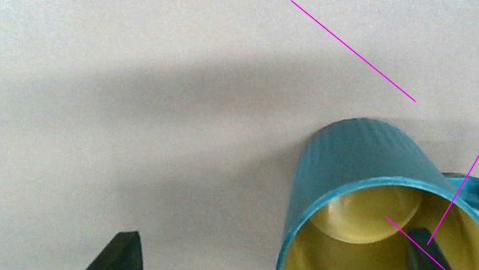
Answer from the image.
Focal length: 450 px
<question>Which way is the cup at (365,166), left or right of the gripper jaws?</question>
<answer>right</answer>
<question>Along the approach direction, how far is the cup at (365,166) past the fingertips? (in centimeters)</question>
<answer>0.7</answer>
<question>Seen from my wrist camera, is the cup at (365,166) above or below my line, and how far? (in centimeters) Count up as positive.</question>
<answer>2.5</answer>
